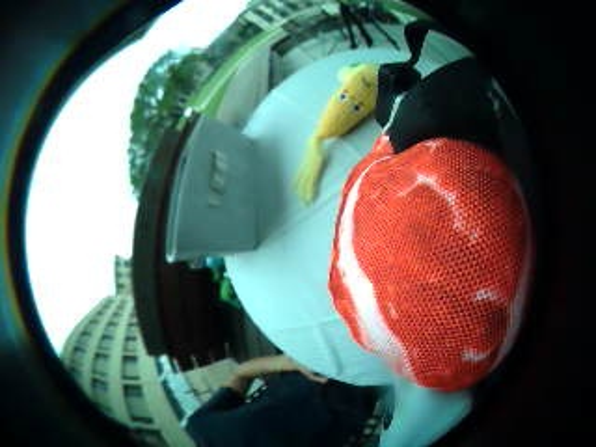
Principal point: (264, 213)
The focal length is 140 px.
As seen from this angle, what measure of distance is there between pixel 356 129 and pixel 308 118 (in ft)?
0.360

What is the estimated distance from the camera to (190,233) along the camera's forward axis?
0.721 ft

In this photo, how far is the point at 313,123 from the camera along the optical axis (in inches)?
9.28

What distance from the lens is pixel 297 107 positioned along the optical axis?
0.901 ft

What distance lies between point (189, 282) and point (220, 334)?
47.5cm

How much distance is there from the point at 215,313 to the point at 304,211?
1091 millimetres

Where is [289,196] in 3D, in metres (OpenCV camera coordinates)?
(0.044, -0.031, 0.253)

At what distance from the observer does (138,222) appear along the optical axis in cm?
94.8

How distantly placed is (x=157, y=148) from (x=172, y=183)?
0.569 m

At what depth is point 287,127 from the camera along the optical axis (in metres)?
0.286

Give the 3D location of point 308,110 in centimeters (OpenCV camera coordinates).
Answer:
(8.9, -21.3, 25.0)

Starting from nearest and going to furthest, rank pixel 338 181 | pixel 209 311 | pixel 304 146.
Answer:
1. pixel 338 181
2. pixel 304 146
3. pixel 209 311

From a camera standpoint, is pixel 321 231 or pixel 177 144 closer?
pixel 321 231

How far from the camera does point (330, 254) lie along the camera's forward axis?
7.25 inches

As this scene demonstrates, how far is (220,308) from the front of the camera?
93.6cm

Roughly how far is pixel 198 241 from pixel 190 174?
125mm

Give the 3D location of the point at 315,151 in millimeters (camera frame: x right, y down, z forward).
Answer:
(80, -98, 210)

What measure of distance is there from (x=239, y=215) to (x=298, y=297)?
190mm

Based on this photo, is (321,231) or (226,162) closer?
(321,231)

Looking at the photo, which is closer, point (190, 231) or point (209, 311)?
point (190, 231)

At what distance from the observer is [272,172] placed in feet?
0.970

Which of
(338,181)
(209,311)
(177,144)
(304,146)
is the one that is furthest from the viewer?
(177,144)

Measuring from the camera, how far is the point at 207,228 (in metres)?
0.241
